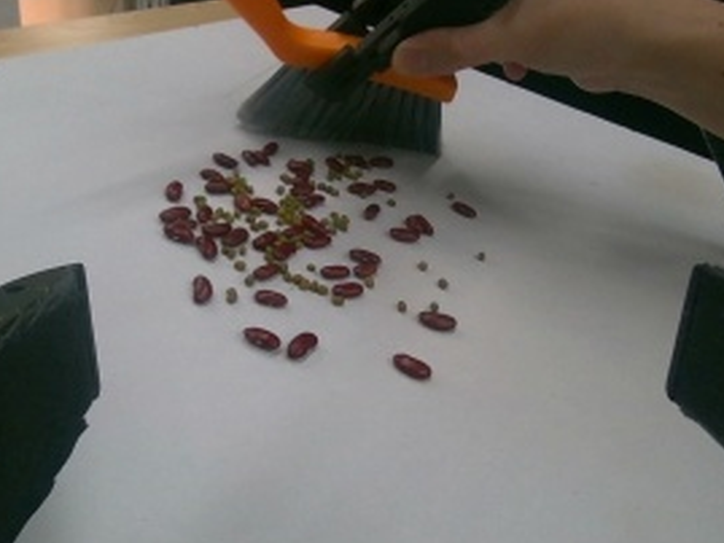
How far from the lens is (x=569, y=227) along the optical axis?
38.9 centimetres

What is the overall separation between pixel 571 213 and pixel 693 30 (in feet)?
0.448

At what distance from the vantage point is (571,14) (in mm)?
291

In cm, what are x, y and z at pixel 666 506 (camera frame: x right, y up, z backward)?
(11.3, -8.8, -22.6)

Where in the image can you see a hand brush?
(343, 100)

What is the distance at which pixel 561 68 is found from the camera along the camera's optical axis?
30.8cm

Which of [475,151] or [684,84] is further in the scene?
[475,151]

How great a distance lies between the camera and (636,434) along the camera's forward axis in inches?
9.94

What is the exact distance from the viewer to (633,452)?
24.4 cm

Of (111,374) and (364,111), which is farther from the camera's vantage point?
(364,111)

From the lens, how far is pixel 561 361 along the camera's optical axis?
0.279 meters

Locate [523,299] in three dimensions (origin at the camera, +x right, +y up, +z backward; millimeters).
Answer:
(83, -15, -311)

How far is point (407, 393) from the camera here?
239 mm

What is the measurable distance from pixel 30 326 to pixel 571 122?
562 mm

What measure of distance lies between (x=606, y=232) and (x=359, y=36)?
0.668ft

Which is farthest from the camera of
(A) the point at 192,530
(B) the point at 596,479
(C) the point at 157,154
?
(C) the point at 157,154

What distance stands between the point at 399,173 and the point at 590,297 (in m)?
0.143

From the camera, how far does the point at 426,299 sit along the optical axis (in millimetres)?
291
